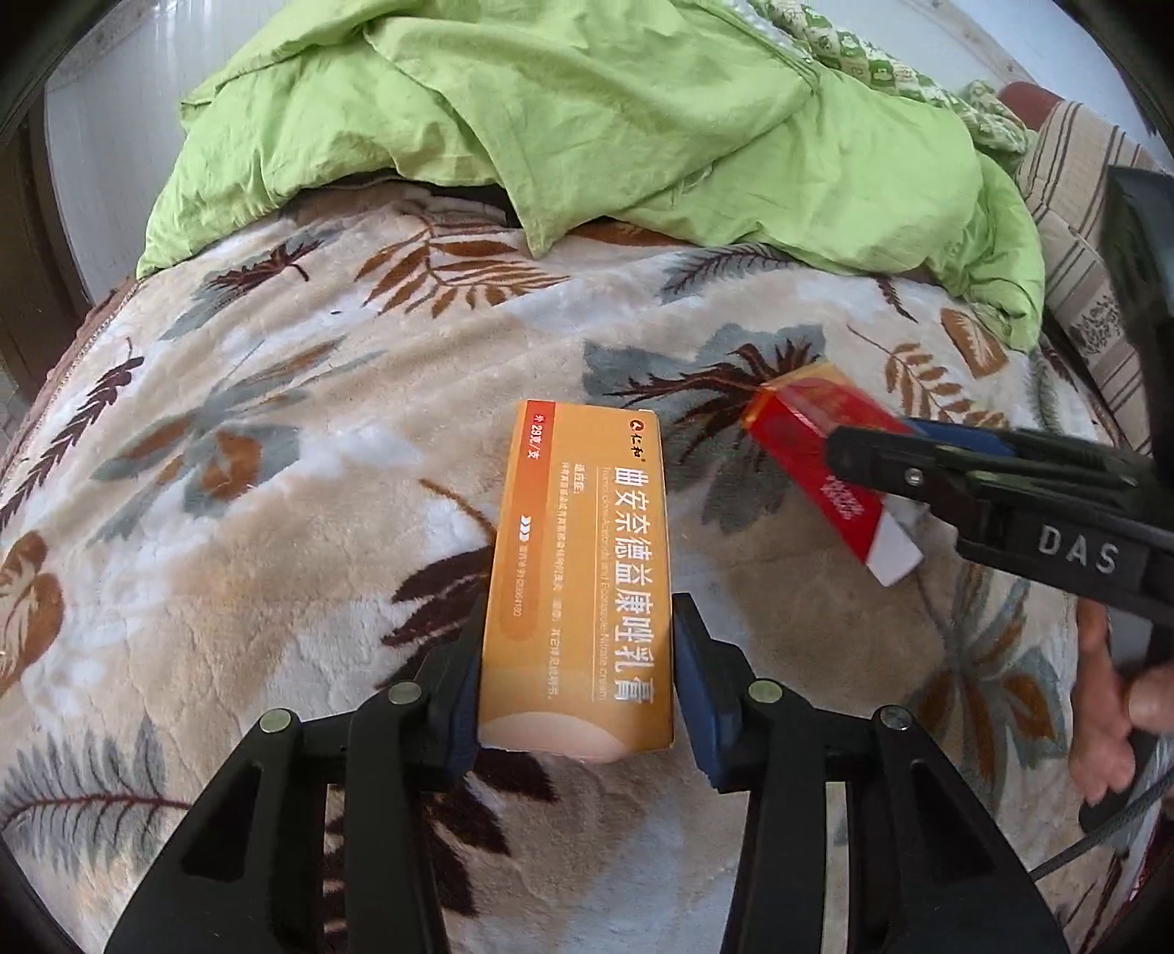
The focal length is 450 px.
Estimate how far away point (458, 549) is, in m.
0.139
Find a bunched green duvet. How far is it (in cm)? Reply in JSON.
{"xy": [624, 117], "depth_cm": 23.3}
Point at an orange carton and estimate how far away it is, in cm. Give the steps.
Pixel: (583, 572)
Edges: (492, 576), (670, 588)
Size in pixels = sqrt((670 - 492)^2 + (588 - 576)^2) = 178 px
Actual size: about 4.4 cm
Distance = focal length * actual size / size in pixels = 450 * 4.4 / 178 = 11.1 cm
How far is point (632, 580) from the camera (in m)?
0.110
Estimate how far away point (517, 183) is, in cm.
23.8
